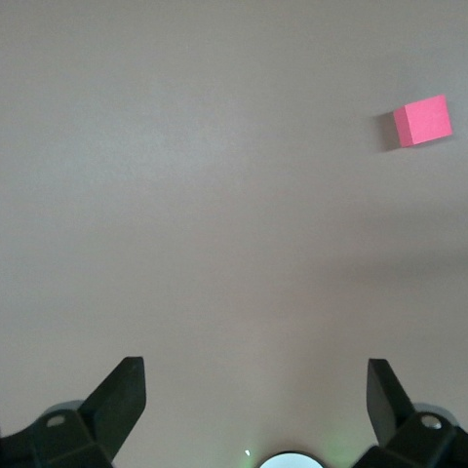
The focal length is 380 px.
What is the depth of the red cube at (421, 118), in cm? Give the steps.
Actual span ≈ 5.8 cm
Endpoints: (417, 102), (428, 140)
Span in the image = √((428 − 417)² + (140 − 102)²) = 40 px
Distance from the camera = focal length × actual span ÷ span in the image = 380 × 5.8 ÷ 40 = 55.1 cm
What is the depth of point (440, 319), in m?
0.66
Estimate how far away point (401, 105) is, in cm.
60.2
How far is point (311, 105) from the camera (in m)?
0.60
